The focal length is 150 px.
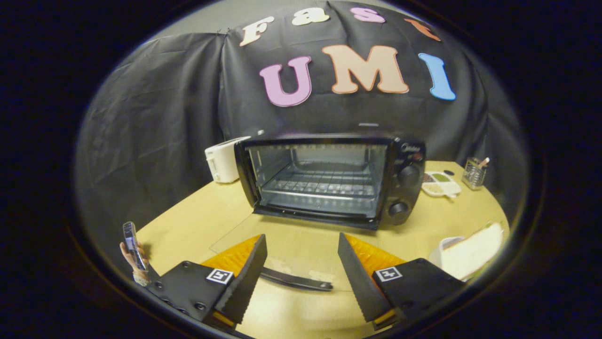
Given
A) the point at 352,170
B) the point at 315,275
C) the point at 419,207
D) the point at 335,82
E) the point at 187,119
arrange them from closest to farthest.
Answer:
the point at 315,275 < the point at 419,207 < the point at 352,170 < the point at 335,82 < the point at 187,119

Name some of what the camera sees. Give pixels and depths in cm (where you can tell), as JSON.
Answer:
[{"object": "phone", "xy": [131, 244]}, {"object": "wire rack", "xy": [324, 183]}, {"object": "white pop-up toaster", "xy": [223, 162], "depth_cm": 52.8}, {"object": "white dish", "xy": [439, 252]}, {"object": "small divided dish", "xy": [439, 186]}, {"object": "wire holder", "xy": [474, 173]}]

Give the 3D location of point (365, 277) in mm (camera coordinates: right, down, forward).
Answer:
(36, 70, 68)

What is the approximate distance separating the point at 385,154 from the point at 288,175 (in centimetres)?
30.4

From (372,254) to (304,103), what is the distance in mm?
729

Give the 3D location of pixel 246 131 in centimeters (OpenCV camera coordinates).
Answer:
(-34.7, -30.3, 84.0)

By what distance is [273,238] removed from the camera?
0.285m

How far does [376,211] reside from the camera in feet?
0.844

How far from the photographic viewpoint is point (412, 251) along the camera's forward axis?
19.9 cm

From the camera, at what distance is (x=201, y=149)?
764 mm

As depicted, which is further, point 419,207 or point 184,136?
point 184,136

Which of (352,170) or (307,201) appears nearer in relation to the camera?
(307,201)

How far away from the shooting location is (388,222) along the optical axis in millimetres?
253

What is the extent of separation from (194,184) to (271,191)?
0.693m

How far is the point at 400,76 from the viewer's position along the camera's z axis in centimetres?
42.6

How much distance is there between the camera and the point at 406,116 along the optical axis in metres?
0.523

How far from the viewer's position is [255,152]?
12.06 inches

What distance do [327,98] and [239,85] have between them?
0.539 m
